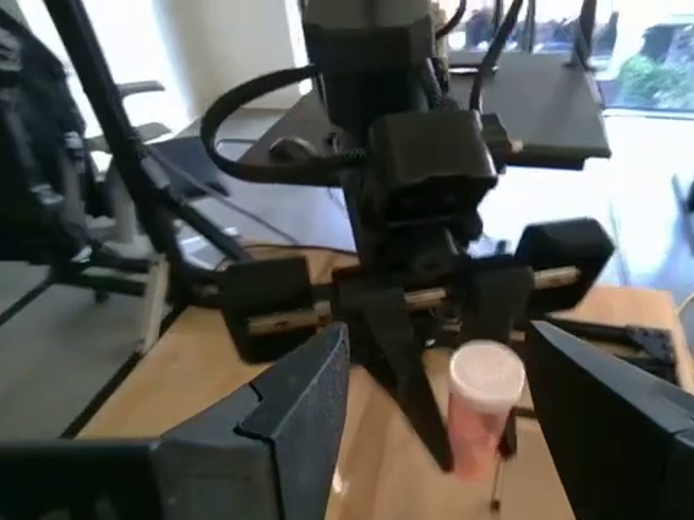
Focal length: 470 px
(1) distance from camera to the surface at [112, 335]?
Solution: 6.5 feet
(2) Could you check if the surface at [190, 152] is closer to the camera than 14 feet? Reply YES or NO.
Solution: YES
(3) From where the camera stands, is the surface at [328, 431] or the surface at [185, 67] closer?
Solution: The surface at [328, 431]
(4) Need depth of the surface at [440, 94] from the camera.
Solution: 0.8 feet
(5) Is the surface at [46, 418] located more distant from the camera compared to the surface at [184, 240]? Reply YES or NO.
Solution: YES
